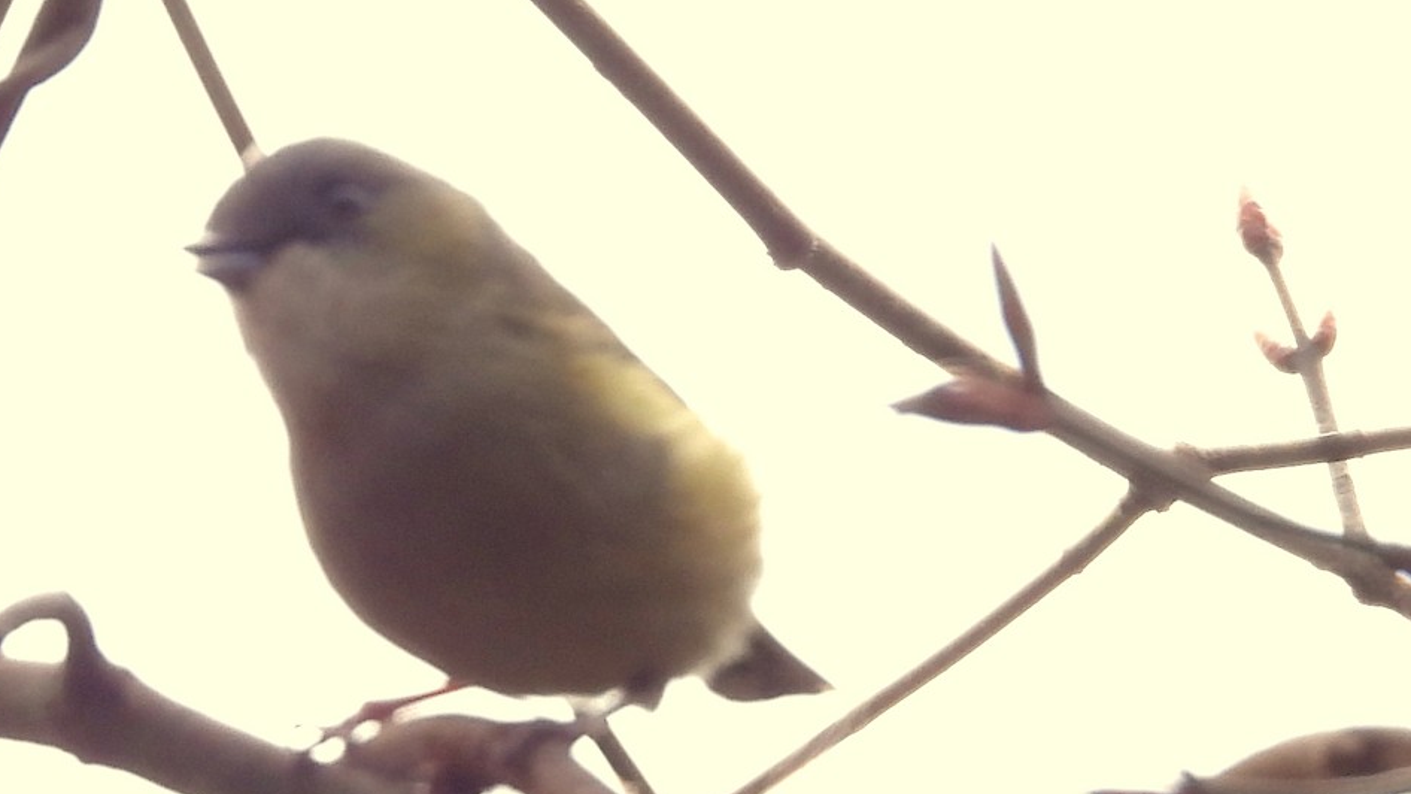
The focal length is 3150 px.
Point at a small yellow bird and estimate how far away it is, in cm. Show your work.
Position in the image: (484, 445)
Edges: (242, 181), (736, 697)
Size in pixels = √((736 − 242)² + (697 − 181)²) = 714 px
Real size ≈ 8.5 cm
Distance from the camera = focal length × real size ÷ size in pixels = 3150 × 8.5 ÷ 714 = 37.5 cm
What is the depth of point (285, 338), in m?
0.38
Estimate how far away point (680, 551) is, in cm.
37.0
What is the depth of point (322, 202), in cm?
39.7
